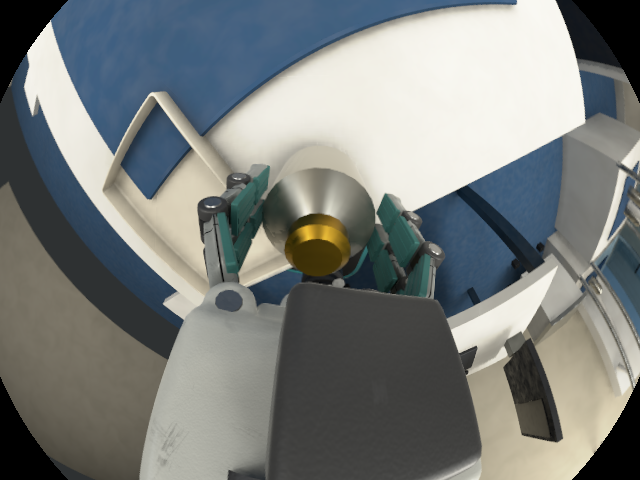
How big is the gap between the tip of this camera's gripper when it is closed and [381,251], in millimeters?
50

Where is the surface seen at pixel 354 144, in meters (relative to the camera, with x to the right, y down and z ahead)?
(0.038, -0.105, 0.212)

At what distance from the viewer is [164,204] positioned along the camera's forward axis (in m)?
0.252

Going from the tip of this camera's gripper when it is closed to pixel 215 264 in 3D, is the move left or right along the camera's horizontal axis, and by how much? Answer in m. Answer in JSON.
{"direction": "left", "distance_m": 0.037}

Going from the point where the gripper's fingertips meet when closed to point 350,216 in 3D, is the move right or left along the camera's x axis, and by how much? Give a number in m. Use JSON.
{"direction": "right", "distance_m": 0.019}

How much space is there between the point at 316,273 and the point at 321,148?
0.118m

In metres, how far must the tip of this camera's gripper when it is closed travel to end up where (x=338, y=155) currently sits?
0.063

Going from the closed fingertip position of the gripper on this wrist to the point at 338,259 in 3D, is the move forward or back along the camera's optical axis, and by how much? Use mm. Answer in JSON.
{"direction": "back", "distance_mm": 22}

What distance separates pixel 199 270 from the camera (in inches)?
13.14

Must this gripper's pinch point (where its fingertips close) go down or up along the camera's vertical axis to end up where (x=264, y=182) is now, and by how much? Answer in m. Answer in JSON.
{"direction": "up", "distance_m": 0.021}

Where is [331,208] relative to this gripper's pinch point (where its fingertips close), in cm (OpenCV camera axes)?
(0.6, -0.2, -1.8)

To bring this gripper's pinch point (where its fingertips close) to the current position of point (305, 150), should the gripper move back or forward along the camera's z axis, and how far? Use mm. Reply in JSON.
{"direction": "forward", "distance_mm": 35}

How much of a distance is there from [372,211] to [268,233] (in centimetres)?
8.1

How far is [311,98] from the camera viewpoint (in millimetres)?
182

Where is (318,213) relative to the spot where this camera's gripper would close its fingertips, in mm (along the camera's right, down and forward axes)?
(-2, 2, -19)

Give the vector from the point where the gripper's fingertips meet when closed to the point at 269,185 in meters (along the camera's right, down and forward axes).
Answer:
(-0.062, -0.048, 0.095)

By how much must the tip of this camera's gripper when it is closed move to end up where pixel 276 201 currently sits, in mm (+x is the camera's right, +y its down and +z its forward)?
(-31, -8, -8)

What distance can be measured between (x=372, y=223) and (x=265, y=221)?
0.265 ft

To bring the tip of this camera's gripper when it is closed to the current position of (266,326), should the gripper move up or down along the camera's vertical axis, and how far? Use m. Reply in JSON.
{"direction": "down", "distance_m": 0.039}

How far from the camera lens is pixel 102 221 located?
1128 millimetres
